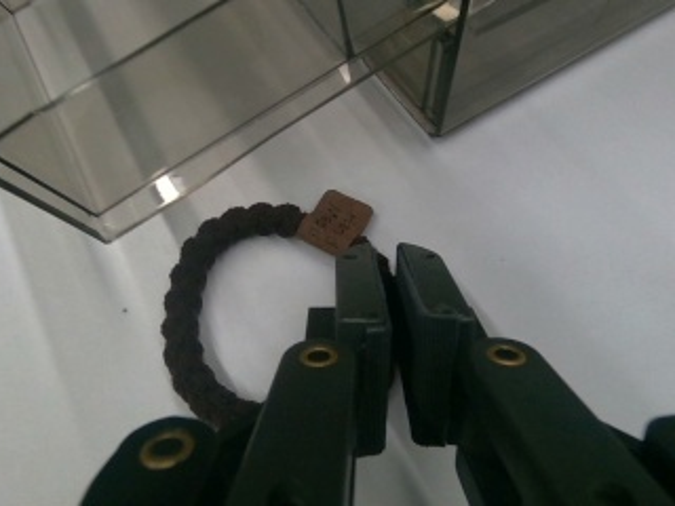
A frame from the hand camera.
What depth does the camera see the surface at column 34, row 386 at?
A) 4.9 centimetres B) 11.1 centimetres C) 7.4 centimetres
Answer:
B)
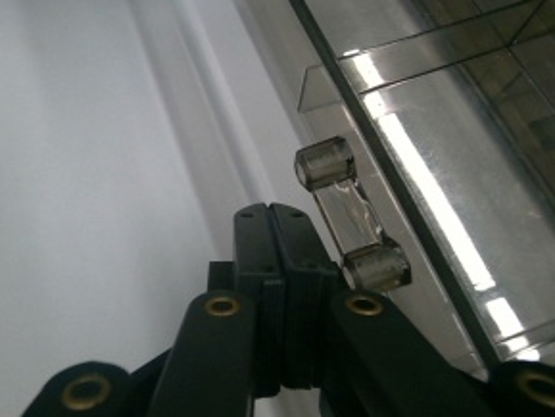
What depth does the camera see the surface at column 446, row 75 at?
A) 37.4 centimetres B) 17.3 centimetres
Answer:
B)
